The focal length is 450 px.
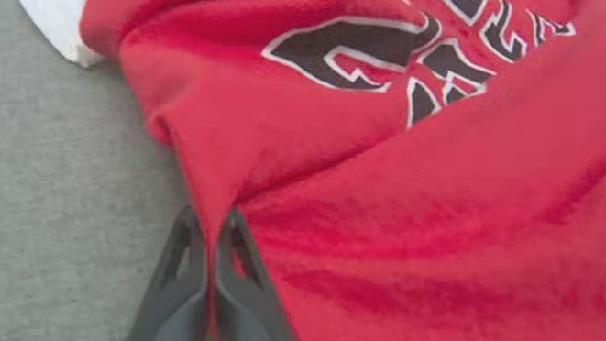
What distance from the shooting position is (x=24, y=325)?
0.311 feet

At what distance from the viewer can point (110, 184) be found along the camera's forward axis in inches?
4.98

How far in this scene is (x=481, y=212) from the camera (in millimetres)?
141

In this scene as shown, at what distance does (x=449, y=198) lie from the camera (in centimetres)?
13.7

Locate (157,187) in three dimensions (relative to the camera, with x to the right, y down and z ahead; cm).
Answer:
(-4.4, 0.5, 13.1)

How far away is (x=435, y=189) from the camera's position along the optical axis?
136 mm

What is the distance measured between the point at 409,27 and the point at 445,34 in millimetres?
34

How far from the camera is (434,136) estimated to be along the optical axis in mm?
150

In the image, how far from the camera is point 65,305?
10.0 cm

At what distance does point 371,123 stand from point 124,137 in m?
0.078

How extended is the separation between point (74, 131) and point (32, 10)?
0.073m

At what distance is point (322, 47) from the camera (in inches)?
6.33

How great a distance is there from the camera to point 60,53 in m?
0.161

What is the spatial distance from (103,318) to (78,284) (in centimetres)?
1.1

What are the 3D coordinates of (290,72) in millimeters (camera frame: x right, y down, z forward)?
(-4, -32, 148)

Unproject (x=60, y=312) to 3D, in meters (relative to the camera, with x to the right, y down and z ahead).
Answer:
(-0.058, 0.034, 0.099)
